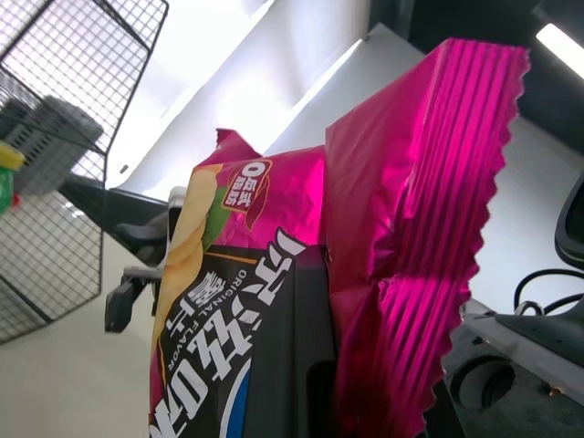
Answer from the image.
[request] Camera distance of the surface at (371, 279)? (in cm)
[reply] ~6.6 centimetres
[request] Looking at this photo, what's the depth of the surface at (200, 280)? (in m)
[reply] ~0.129 metres
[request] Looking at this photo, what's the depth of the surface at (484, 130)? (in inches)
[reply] ~2.4 inches
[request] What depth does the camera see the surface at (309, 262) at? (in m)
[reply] ~0.088 metres
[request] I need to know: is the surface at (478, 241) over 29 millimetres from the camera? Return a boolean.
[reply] true
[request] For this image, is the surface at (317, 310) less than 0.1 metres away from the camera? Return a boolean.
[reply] true
